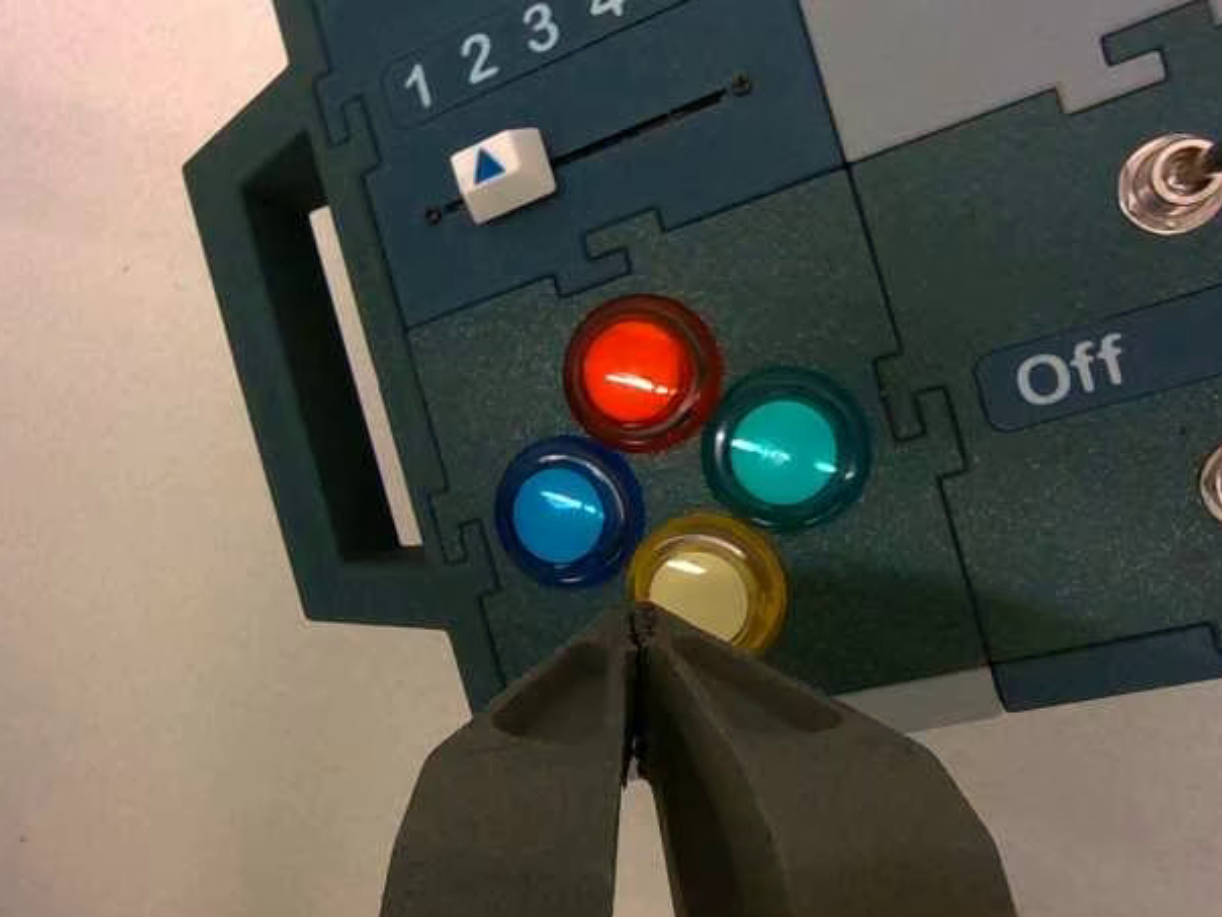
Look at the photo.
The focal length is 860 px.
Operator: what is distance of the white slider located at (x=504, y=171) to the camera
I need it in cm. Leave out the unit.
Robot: 16.8
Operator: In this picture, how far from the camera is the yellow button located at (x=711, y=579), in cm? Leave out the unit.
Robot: 17.0
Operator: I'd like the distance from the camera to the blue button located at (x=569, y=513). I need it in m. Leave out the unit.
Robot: 0.177
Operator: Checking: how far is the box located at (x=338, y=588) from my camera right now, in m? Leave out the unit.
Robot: 0.202
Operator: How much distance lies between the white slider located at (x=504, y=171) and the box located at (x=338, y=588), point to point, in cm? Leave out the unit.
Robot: 10.1
